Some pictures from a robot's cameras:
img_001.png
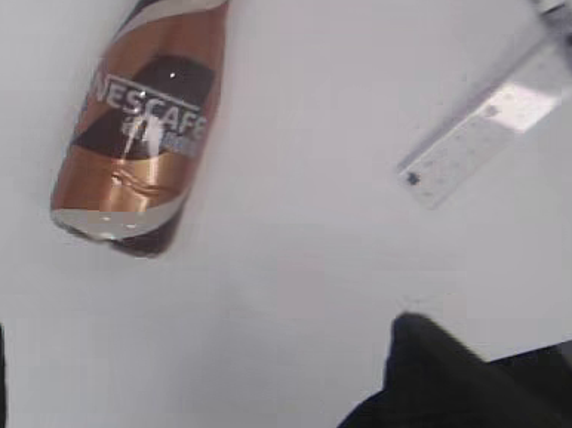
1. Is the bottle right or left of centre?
left
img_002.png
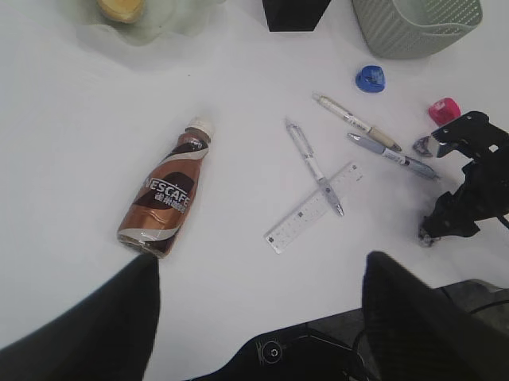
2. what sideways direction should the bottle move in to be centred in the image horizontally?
right
